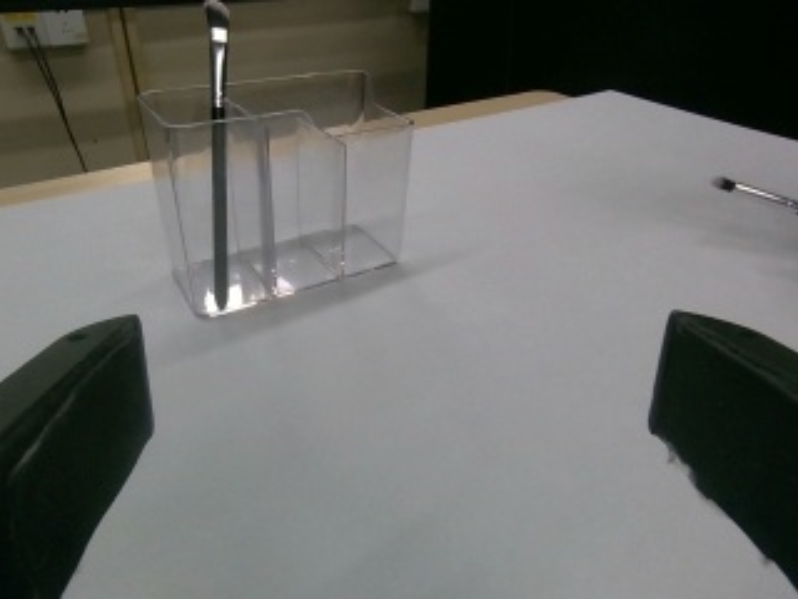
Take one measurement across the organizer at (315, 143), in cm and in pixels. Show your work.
Actual span ≈ 11.3 cm
Edges: (269, 82), (307, 288)
Apparent span = √((307 - 269)² + (288 - 82)²) = 209 px
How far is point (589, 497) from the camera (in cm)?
20.1
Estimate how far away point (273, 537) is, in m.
0.186
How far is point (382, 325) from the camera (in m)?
0.283
